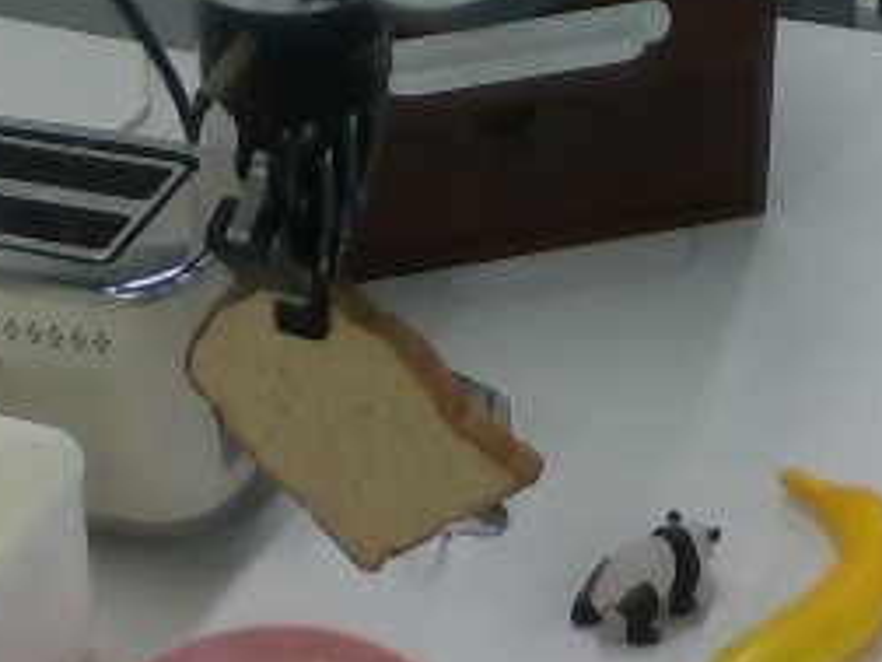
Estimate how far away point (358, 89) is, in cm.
79.5
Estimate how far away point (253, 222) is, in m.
0.807
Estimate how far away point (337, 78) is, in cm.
78.7
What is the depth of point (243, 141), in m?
0.807
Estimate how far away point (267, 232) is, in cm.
80.1
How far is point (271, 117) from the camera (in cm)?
79.5
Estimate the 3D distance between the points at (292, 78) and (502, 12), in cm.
15.7
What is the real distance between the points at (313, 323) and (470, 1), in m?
0.285
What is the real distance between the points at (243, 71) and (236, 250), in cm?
7.1
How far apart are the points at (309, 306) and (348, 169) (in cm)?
6.3
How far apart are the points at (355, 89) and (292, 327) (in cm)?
13.3
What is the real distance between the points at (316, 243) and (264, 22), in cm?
10.8
